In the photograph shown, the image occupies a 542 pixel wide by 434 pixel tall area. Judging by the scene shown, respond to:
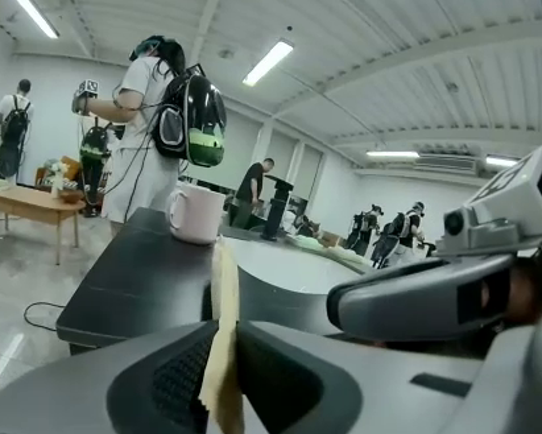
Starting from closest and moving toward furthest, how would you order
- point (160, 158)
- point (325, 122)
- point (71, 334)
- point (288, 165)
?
point (71, 334)
point (160, 158)
point (325, 122)
point (288, 165)

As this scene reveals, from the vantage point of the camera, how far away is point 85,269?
1.052 metres

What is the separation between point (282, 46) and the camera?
6.061 ft

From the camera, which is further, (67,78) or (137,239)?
(67,78)

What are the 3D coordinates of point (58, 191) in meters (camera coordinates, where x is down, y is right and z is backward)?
(-0.239, -1.710, -1.052)

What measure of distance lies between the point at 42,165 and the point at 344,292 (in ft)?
14.766

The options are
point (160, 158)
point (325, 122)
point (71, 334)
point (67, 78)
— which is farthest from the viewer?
point (325, 122)

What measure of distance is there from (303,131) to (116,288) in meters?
4.857

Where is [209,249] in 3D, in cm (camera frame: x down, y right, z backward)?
(5.5, -10.0, -31.2)

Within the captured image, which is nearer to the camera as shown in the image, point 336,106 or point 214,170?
point 336,106

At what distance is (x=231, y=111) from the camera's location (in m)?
3.845

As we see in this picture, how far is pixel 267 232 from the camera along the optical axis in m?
0.624

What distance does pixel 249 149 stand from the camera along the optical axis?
167.94 inches

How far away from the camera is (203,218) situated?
1.021 feet

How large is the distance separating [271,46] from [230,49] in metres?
0.585

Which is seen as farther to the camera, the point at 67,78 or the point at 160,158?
the point at 67,78

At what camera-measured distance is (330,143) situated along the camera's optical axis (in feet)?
15.740

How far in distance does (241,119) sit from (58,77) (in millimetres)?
3722

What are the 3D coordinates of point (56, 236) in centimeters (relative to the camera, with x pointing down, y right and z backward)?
(17.7, -206.1, -122.9)

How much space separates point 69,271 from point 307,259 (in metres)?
1.602

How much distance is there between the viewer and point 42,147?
6.427 ft

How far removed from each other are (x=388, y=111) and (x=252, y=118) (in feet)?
8.433

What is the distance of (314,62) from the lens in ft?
7.994
